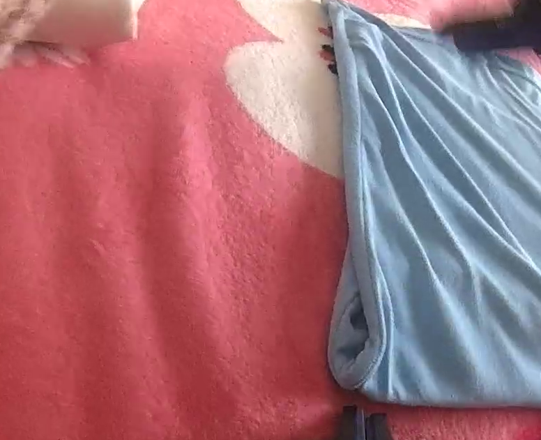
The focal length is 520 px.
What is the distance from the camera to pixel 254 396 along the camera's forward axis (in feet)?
0.466

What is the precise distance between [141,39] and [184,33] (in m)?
0.025

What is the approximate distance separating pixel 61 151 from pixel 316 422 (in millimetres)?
131

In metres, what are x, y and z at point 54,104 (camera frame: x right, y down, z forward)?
(-0.090, -0.050, 0.201)

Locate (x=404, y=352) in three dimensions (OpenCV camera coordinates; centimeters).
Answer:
(4.4, 4.3, 16.4)

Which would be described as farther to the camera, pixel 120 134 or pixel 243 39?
pixel 243 39

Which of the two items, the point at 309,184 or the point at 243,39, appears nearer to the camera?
the point at 309,184

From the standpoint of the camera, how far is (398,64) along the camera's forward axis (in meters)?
0.297

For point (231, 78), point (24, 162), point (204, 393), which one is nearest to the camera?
point (204, 393)

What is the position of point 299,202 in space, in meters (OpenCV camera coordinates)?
(0.011, -0.007, 0.202)

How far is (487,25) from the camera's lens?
9.43 inches

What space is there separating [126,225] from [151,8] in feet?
0.531

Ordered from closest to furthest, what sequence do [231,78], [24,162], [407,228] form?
[24,162]
[407,228]
[231,78]

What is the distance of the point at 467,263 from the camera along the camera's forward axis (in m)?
0.203

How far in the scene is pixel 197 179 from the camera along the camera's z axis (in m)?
0.193

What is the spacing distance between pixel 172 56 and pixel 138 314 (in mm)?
144

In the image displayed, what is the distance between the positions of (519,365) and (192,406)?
12.4 cm

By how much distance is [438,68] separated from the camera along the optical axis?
1.018ft

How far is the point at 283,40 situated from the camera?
0.288m

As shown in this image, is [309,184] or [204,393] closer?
[204,393]

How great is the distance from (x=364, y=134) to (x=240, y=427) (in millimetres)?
151

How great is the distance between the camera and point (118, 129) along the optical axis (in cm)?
20.0

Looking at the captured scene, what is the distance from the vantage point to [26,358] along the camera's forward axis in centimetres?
13.0
